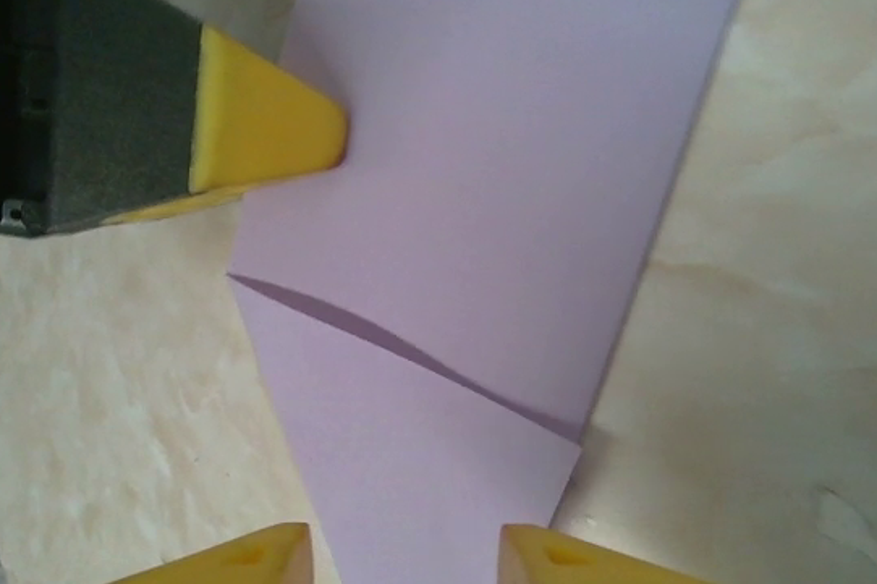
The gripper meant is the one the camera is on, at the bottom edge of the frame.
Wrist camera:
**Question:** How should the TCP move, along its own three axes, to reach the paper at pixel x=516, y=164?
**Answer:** Right by 26 mm, up by 40 mm and forward by 78 mm

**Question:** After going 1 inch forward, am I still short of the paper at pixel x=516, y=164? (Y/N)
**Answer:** Y

